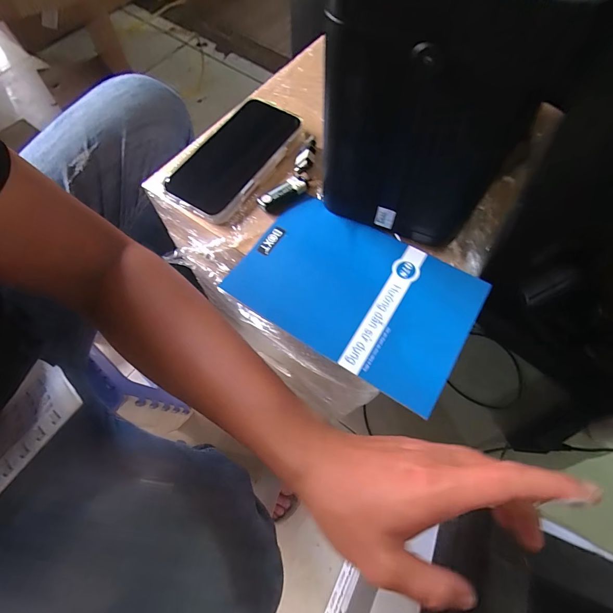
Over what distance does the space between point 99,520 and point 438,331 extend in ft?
1.019

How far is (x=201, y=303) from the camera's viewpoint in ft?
0.988

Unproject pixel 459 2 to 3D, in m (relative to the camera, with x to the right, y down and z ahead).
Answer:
(0.072, -0.143, 0.161)

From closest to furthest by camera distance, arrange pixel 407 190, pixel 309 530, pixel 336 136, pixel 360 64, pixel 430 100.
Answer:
pixel 360 64
pixel 430 100
pixel 336 136
pixel 407 190
pixel 309 530

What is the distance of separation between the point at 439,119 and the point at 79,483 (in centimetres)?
43.2

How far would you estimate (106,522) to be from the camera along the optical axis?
259 mm

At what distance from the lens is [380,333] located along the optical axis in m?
0.298

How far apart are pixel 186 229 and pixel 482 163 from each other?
0.321 m

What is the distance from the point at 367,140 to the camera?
323mm

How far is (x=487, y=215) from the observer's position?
0.337m

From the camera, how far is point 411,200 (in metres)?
0.419

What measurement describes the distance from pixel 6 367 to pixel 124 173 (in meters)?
0.283

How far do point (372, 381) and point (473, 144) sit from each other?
0.243 metres

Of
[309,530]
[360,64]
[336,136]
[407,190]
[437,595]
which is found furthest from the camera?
[309,530]

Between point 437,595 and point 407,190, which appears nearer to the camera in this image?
point 437,595

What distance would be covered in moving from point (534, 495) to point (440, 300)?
0.540 feet

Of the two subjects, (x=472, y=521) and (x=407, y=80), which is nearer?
(x=407, y=80)

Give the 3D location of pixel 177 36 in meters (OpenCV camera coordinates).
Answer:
(-0.511, -1.072, 1.353)

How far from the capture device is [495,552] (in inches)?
10.28

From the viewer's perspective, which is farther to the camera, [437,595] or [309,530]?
[309,530]

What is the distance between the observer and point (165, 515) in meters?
0.258

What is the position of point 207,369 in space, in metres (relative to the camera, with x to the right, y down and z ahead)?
(-0.075, 0.048, 0.259)

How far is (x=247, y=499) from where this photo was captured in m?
0.301
